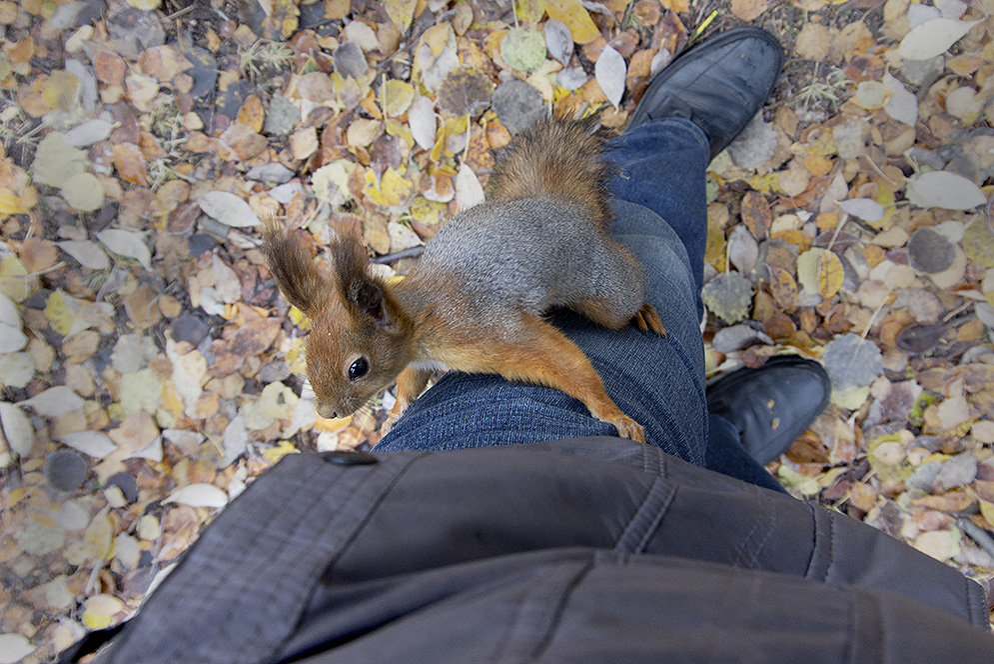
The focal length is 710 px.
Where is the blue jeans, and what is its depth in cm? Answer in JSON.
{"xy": [616, 352], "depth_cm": 56.0}
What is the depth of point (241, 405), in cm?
74.0
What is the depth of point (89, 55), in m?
0.710
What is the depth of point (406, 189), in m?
0.756
